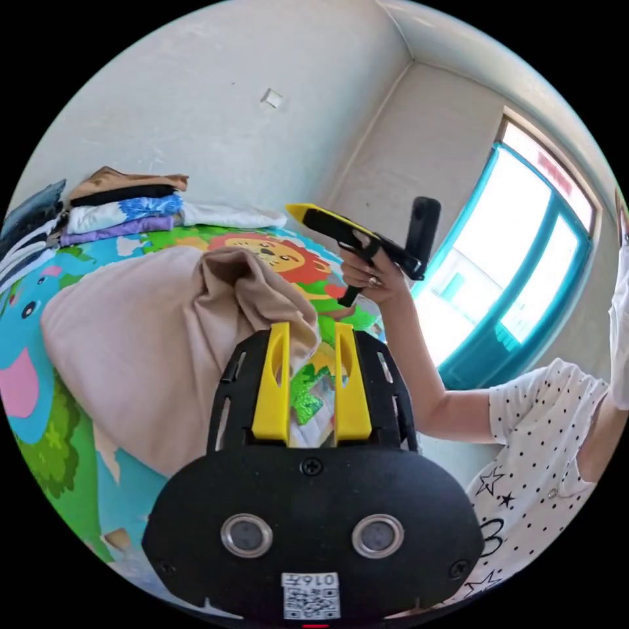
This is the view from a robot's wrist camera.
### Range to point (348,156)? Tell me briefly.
Approximately 132.8 cm.

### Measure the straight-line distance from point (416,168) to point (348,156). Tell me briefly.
It's about 64.6 cm.

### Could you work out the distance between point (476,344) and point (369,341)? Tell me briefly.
Around 180.3 cm.

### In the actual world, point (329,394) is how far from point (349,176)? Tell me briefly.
Straight line: 194.2 cm.

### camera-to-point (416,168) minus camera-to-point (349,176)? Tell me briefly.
About -29.9 cm.

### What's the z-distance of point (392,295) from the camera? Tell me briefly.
It's roughly 27.2 cm from the lens.

